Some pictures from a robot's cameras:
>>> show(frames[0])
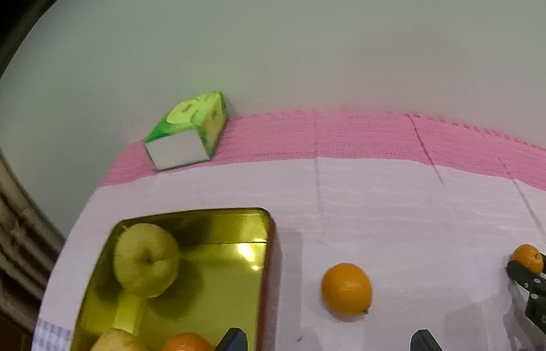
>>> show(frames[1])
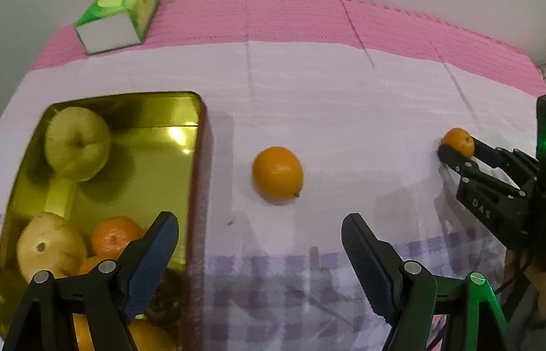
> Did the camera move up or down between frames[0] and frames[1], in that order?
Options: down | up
down
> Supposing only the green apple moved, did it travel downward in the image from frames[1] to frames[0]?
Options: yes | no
yes
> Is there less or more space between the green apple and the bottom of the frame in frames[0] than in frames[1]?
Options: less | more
less
